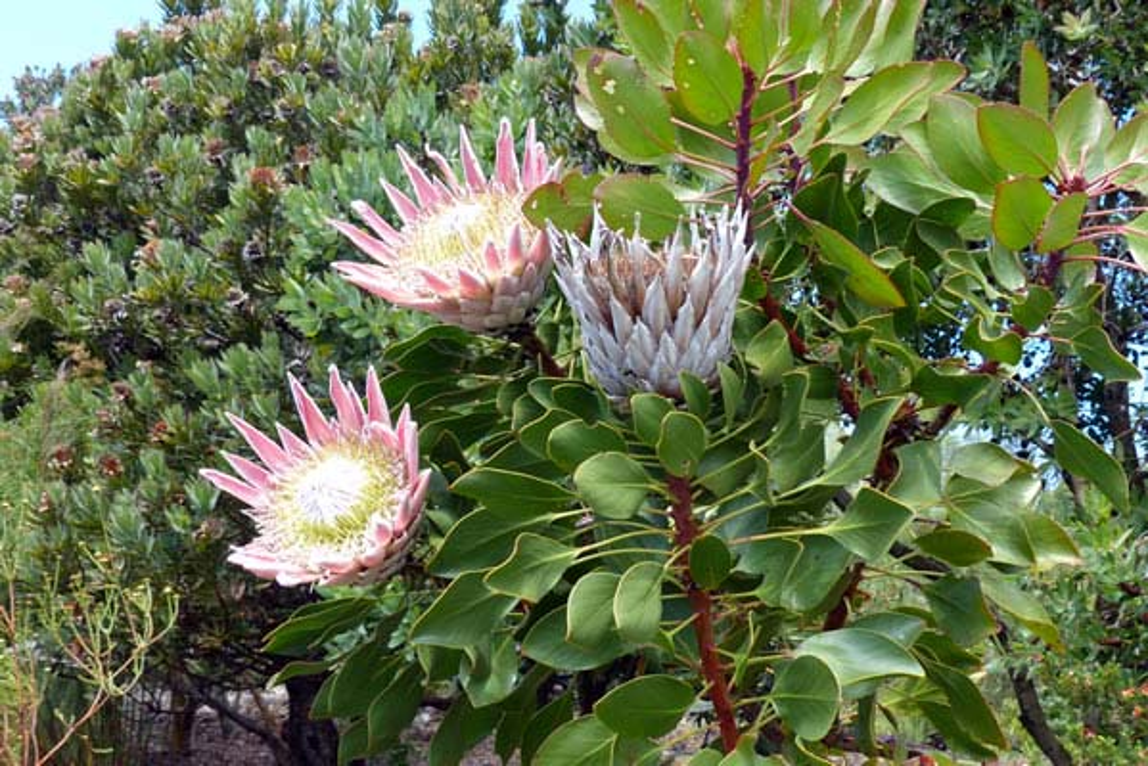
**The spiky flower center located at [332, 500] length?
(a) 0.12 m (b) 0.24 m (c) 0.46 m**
a

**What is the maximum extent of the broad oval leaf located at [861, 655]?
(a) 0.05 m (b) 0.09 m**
b

